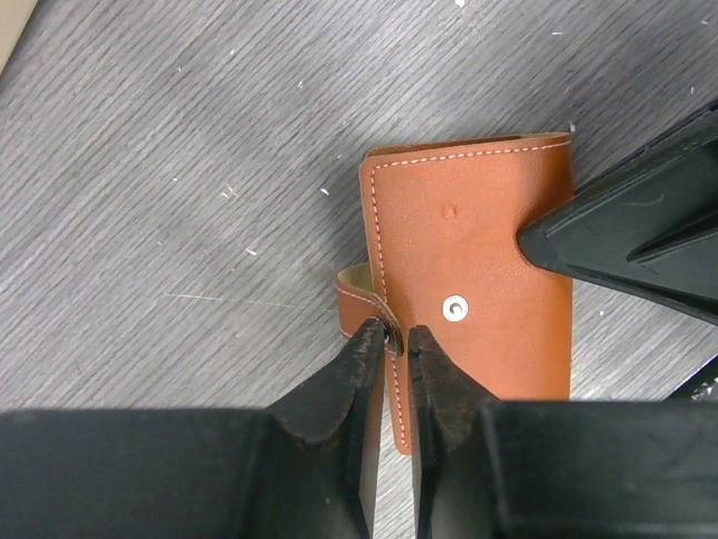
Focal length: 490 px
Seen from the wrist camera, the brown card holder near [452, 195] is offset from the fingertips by 0.02 m to the right.
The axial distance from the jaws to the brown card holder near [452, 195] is 0.03 m.
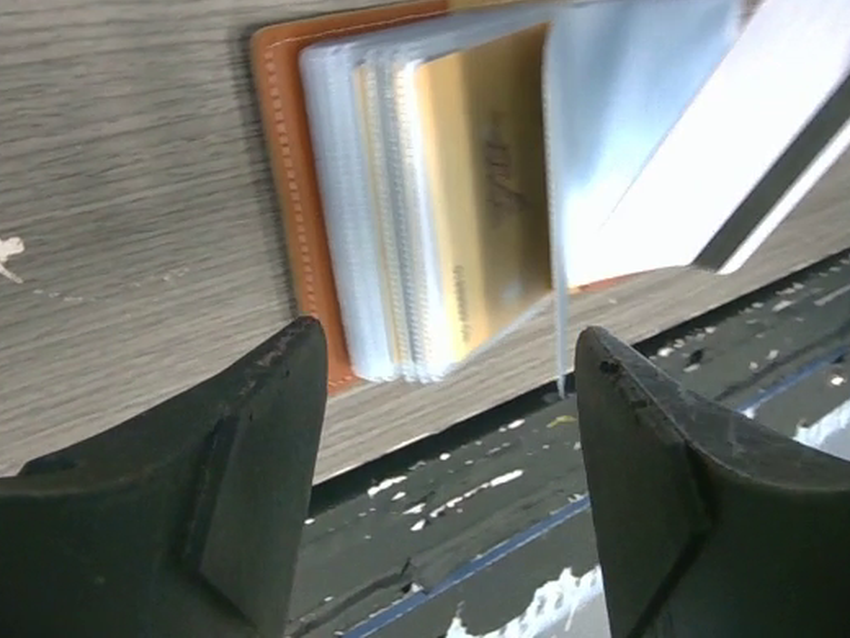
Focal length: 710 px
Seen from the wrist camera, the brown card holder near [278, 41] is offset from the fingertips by 0.04 m to the left.
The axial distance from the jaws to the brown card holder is 0.06 m.
